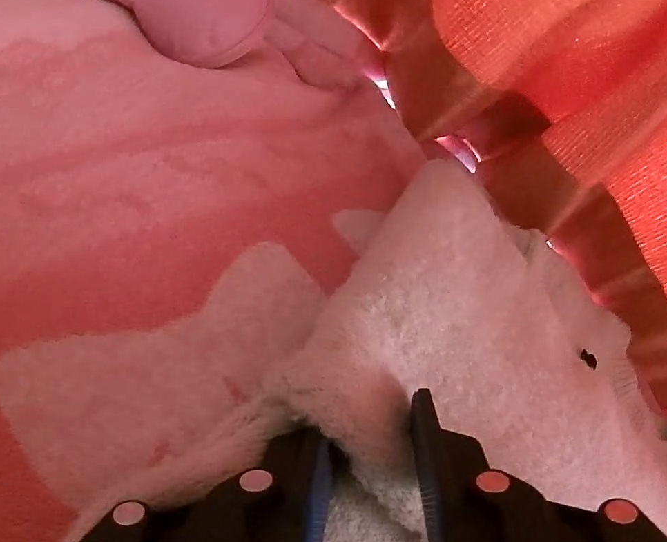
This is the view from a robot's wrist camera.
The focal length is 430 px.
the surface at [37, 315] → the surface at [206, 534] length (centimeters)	8.0
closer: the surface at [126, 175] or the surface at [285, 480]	surface at [285, 480]
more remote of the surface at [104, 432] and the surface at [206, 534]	surface at [104, 432]
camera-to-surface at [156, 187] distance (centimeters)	14.7
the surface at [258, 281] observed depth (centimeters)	14.8
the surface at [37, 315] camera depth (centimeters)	9.9
